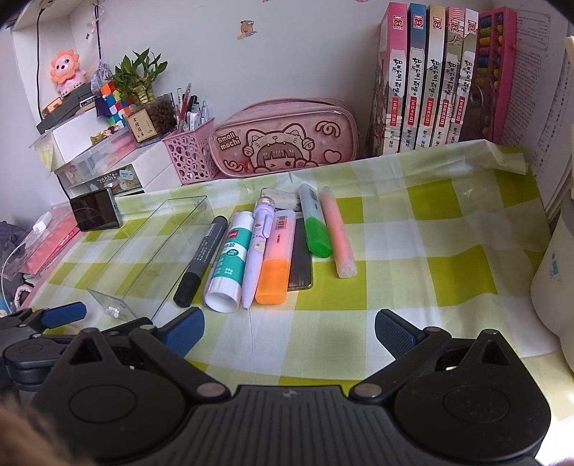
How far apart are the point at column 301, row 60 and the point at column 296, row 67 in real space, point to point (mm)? 14 mm
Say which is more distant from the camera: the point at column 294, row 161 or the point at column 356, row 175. The point at column 294, row 161
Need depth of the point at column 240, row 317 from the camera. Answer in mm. 209 mm
